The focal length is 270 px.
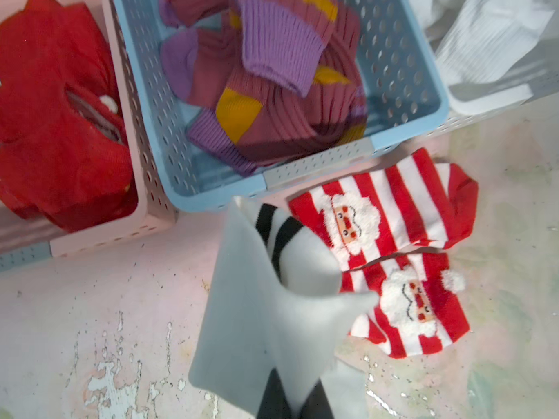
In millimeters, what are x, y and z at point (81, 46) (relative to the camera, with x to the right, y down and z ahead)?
(-163, -125, 234)

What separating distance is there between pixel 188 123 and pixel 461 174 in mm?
270

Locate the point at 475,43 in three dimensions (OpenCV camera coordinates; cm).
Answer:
(15.6, -12.3, 21.5)

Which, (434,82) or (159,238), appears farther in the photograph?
(159,238)

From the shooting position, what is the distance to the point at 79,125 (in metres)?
0.211

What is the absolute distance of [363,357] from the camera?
9.71 inches

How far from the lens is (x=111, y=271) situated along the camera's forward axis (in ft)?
0.852

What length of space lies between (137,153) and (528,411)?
1.282 feet

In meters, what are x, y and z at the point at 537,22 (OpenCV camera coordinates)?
(0.209, -0.141, 0.217)

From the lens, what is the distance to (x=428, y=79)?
0.201 m

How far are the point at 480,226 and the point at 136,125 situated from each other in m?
0.322

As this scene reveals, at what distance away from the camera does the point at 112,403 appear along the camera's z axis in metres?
0.241

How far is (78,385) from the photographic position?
0.244m

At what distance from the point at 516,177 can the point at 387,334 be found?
20.4 centimetres

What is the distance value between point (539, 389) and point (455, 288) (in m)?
0.127

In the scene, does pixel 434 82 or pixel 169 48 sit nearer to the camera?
pixel 434 82

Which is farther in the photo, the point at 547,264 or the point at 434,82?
the point at 547,264

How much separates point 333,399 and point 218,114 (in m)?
0.231

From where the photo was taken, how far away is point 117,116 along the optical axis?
223mm

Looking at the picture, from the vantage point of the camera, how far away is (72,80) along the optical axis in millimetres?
230

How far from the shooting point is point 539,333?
25.2 centimetres
